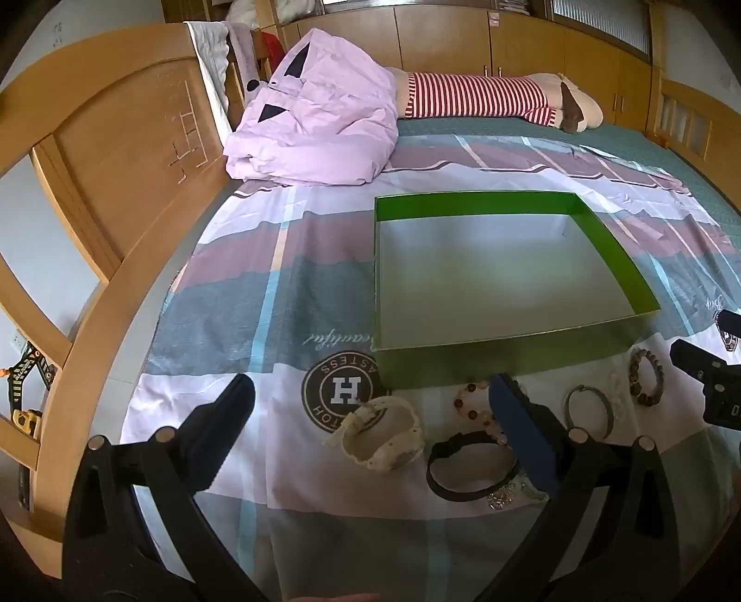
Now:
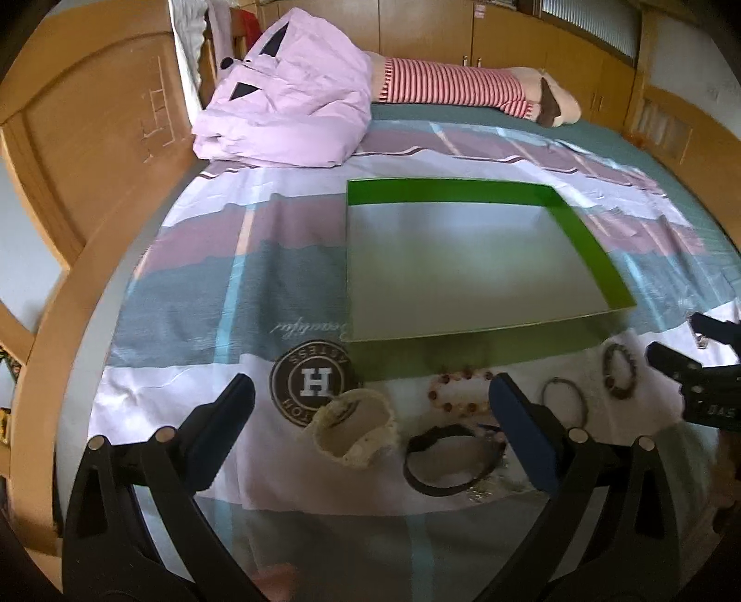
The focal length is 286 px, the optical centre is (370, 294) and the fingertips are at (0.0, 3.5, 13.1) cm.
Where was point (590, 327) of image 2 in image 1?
[616, 333]
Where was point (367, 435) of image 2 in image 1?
[392, 440]
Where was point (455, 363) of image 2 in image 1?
[482, 372]
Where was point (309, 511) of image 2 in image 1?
[332, 513]
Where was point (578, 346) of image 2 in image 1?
[604, 353]
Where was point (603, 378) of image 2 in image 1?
[629, 385]
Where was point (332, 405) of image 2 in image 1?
[360, 412]
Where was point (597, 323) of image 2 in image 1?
[623, 329]
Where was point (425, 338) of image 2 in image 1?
[449, 346]
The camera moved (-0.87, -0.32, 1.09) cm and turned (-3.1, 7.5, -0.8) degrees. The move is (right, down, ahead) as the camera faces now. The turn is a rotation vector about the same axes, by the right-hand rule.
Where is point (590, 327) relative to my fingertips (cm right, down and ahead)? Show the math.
Match in image 1: (616, 333)
Lens distortion: too large to triangulate
Depth by eye: about 19.7 cm
Right of the camera: about 19.5 cm
Down from the camera: about 2.9 cm
Offset = (right, down, depth) - fingertips = (19.5, 2.9, 19.7) - (0.0, 3.5, 13.1) = (19.5, -0.6, 6.6) cm
Would the fingertips close on that exact spot? no
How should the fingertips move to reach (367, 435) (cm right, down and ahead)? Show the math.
Match in image 1: (392, 440)
Lens distortion: too large to triangulate
Depth by eye: about 17.4 cm
Right of the camera: about -0.2 cm
Down from the camera: about 9.4 cm
Offset = (right, down, depth) - fingertips = (-0.2, 9.4, 17.4) - (0.0, 3.5, 13.1) = (-0.2, 5.9, 4.3) cm
Would the fingertips close on that exact spot? no
